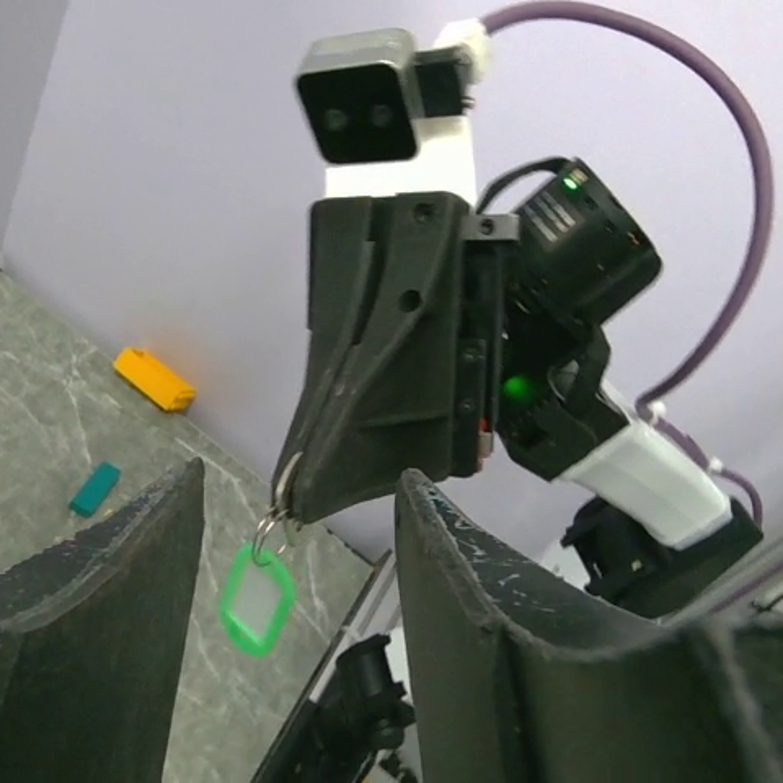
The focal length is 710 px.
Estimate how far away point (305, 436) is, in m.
0.209
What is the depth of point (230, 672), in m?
0.724
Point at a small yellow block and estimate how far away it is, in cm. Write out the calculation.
Pixel: (139, 367)
Opposite edges: (121, 354), (186, 405)
Apparent span = √((186 − 121)² + (405 − 354)²) = 83 px
True span ≈ 11.2 cm
Distance from the camera = focal length × true span ÷ apparent span = 710 × 11.2 ÷ 83 = 95.8 cm
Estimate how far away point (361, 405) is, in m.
0.217
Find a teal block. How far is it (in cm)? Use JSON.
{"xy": [87, 501], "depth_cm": 77.4}
